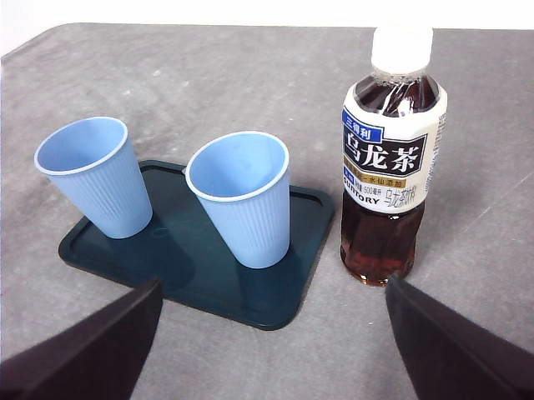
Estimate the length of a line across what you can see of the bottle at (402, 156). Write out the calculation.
Physical size ≈ 5.6 cm
Edge pixels: (343, 155), (435, 157)
Apparent size = √((435 - 343)² + (157 - 155)²) = 92 px
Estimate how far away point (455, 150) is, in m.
0.420
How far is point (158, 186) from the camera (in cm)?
44.5
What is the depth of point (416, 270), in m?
0.328
